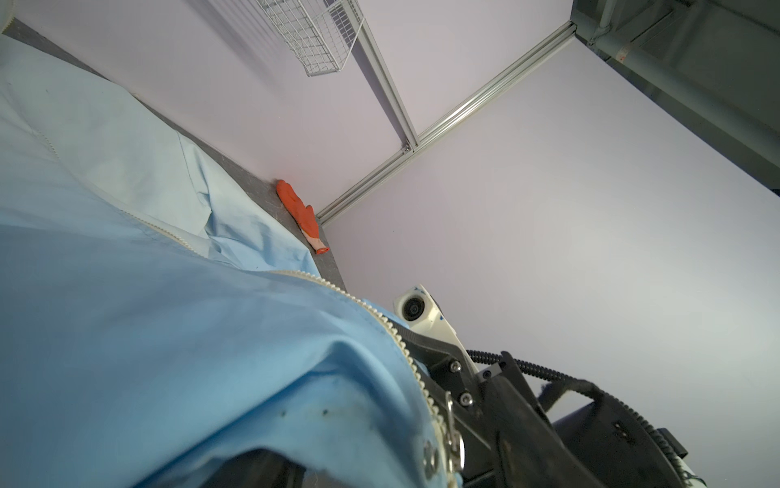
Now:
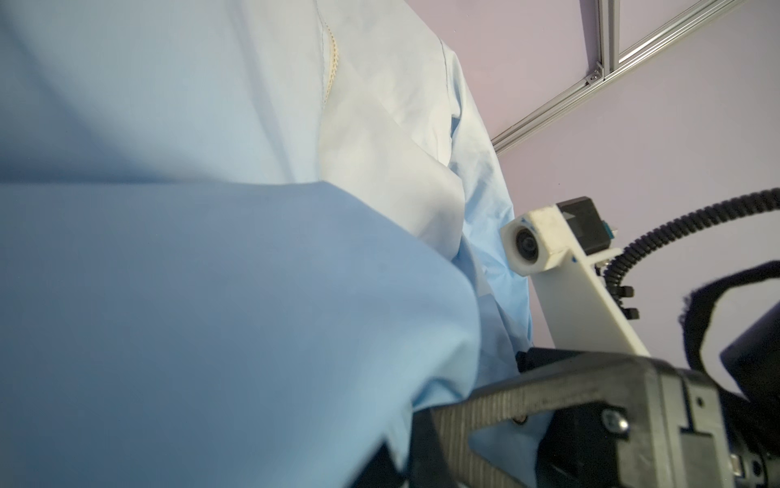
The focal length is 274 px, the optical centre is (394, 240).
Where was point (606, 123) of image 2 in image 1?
[418, 183]
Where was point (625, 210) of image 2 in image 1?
[435, 249]
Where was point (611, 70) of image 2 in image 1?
[416, 145]
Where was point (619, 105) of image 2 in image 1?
[425, 170]
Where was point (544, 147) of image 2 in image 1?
[380, 201]
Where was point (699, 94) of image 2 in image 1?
[468, 164]
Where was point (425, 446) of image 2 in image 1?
on the gripper
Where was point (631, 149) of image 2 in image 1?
[434, 202]
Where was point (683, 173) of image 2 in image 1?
[464, 220]
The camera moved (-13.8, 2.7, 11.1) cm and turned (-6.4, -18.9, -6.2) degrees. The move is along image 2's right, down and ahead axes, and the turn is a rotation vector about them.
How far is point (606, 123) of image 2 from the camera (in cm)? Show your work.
Match in image 1: (418, 183)
Lens distortion: small, but non-square pixels can throw off triangulation
Estimated depth ≈ 65.7 cm
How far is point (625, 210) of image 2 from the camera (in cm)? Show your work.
Match in image 1: (435, 249)
Lens distortion: small
Corrected for the turn = (435, 249) rotated by (6.4, 18.9, 6.2) degrees = (537, 228)
Disparity in x = 537 − 625 = -88 px
Pixels from centre = 537 − 394 = 143 px
Depth = (focal length × move right − pixels from centre × move ahead) / disparity = (274 × (-13.8) − 143 × 11.1) / (-88) = (-3781.2 − 1587.3) / (-88) = -5368.5 / (-88) = 61.0 cm
